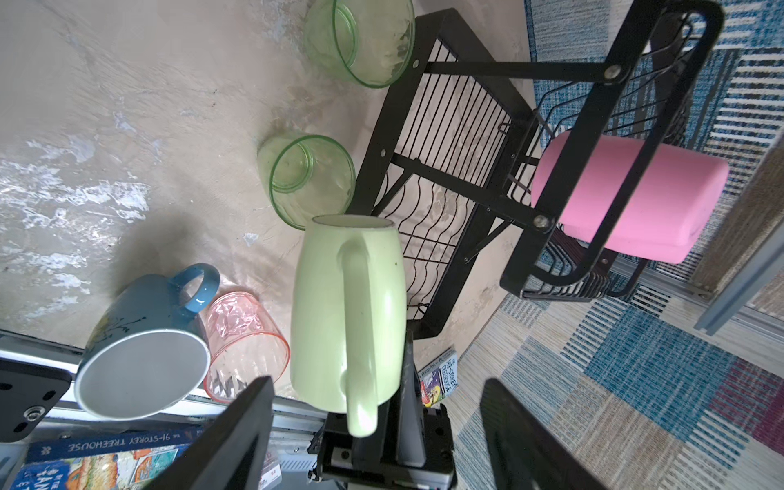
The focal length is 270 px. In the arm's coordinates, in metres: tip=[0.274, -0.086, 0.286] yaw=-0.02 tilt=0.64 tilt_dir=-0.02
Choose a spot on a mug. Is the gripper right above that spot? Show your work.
Mug: at (347, 305)
Where the gripper would land: (224, 190)
Gap right in the picture ≈ 0.015 m
Gap up in the picture ≈ -0.002 m
Picture right, in the arm's axes = (cos(yaw), sin(yaw)) = (cos(-0.02), sin(-0.02)) = (1.000, -0.020)
Picture up, in the arm's axes = (-sin(yaw), cos(yaw)) = (0.020, 1.000)
Move = gap right * picture right + gap up * picture up = 0.015 * (1.000, -0.020) + (-0.002) * (0.020, 1.000) = (0.015, -0.002) m
Target = tip + move = (0.274, -0.086) + (0.015, -0.002) = (0.289, -0.088) m
Length of the move = sqrt(0.015^2 + (-0.002)^2) = 0.015 m
Lined up (within 0.02 m)? 0.015 < 0.02, so yes
